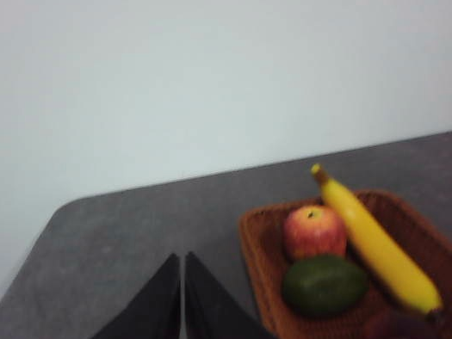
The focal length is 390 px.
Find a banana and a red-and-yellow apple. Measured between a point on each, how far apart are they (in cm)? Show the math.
Banana: pixel (374, 243), depth ≈ 40.8 cm
Red-and-yellow apple: pixel (314, 231), depth ≈ 41.5 cm
Offset across the image ≈ 6.1 cm
Depth offset = 41.5 − 40.8 = 0.7 cm
Total distance = √(offset across the image² + depth offset²) = √(6.1² + 0.7²) = 6.1 cm
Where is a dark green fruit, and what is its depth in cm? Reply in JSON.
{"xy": [325, 285], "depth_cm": 36.4}
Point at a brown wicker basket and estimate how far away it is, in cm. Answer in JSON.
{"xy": [263, 274], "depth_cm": 38.5}
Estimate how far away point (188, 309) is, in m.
0.10
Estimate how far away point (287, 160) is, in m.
0.78
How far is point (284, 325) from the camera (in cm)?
33.6
